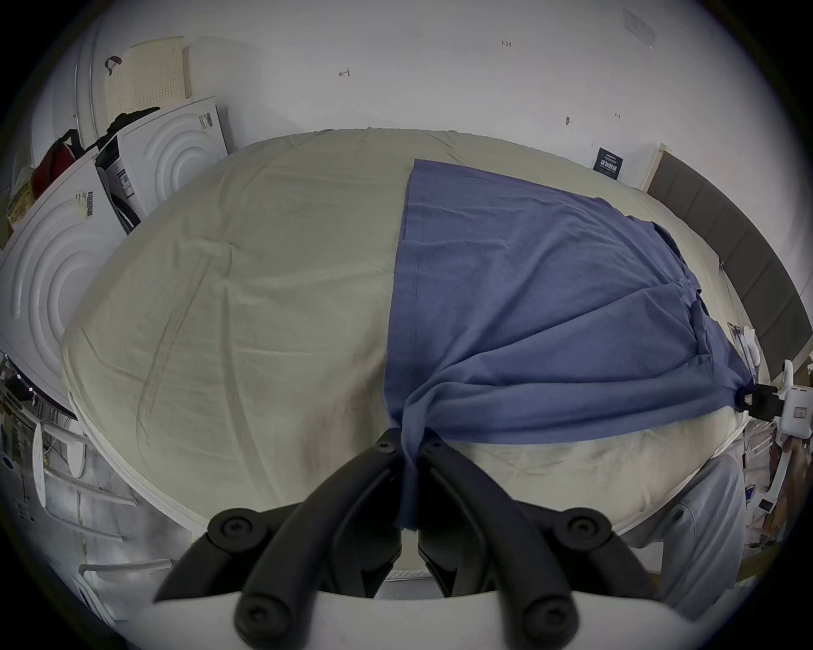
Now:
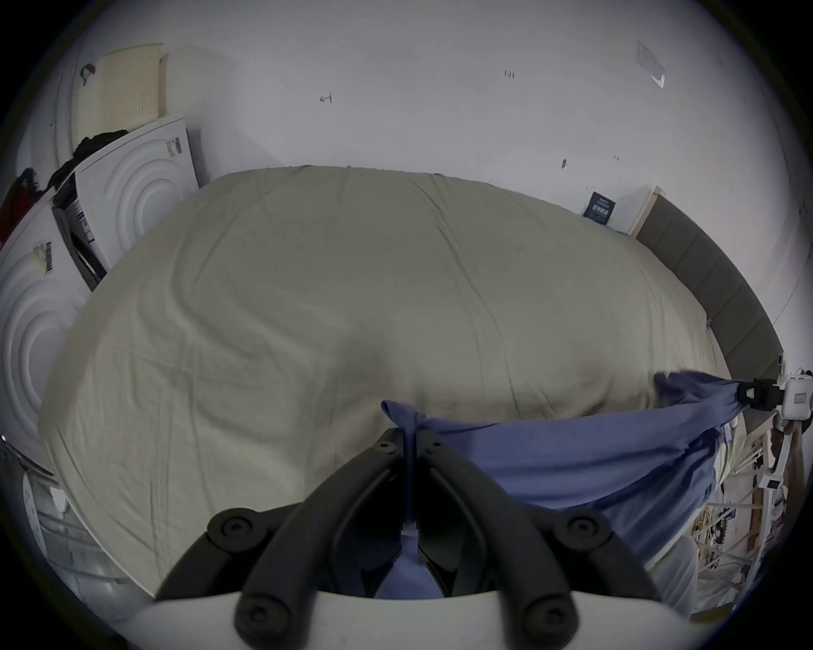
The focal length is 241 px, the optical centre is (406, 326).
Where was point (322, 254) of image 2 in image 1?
[352, 164]
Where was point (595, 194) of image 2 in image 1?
[601, 150]
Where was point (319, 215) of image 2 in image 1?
[346, 149]
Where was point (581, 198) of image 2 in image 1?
[588, 153]
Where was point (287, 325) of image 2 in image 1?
[324, 194]
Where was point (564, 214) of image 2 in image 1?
[570, 162]
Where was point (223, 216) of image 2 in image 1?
[261, 159]
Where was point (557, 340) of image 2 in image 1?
[555, 214]
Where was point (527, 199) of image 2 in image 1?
[534, 149]
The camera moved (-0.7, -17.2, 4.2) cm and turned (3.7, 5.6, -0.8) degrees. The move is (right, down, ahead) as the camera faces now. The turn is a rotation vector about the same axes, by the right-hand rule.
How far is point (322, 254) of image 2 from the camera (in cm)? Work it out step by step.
Same point in image 1: (352, 164)
Lens distortion: too large to triangulate
Estimated depth: about 34.9 cm
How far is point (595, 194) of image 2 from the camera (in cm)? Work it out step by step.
Same point in image 1: (601, 150)
Lens distortion: too large to triangulate
Estimated depth: about 80.0 cm
